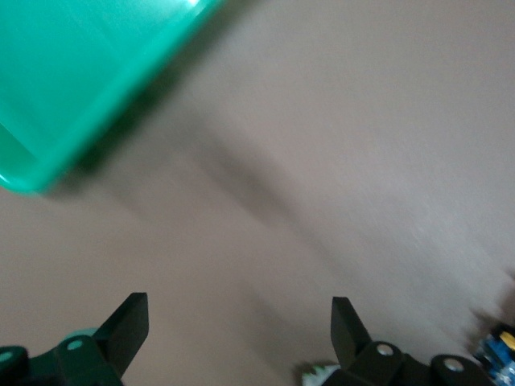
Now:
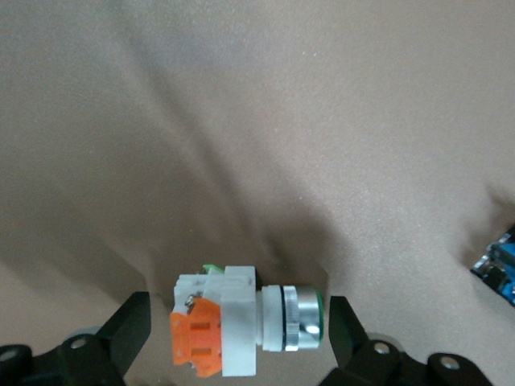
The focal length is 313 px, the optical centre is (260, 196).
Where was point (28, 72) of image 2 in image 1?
[216, 292]
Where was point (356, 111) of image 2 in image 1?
[383, 285]
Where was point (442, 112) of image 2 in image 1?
[432, 278]
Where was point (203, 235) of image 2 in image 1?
[310, 354]
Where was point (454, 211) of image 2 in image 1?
[451, 325]
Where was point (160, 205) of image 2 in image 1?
[286, 342]
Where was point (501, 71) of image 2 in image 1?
[462, 255]
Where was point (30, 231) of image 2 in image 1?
[222, 361]
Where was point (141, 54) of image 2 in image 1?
[269, 277]
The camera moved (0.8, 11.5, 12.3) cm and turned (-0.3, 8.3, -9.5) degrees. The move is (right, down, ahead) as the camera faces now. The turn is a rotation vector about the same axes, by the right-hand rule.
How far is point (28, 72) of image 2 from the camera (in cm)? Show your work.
Match in image 1: (216, 292)
Lens distortion: small
With the camera's turn undone = (216, 292) rotated by (0.3, -8.3, 9.5) degrees = (153, 281)
Shift in y = 281 − 72 = 209 px
Pixels from centre = 281 − 196 = 85 px
Depth = (focal length × move down − pixels from centre × move ahead) ÷ shift = (313 × 11.5 − 85 × 12.3) ÷ 209 = (3599.5 − 1045.5) ÷ 209 = 2554 ÷ 209 = 12.2 cm
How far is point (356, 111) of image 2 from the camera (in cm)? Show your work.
Match in image 1: (383, 285)
Lens distortion: small
With the camera's turn undone = (383, 285) rotated by (0.3, -8.3, 9.5) degrees = (318, 294)
Shift in y = 294 − 111 = 183 px
Pixels from centre = 294 − 196 = 98 px
Depth = (focal length × move down − pixels from centre × move ahead) ÷ shift = (313 × 11.5 − 98 × 12.3) ÷ 183 = (3599.5 − 1205.4) ÷ 183 = 2394.1 ÷ 183 = 13.1 cm
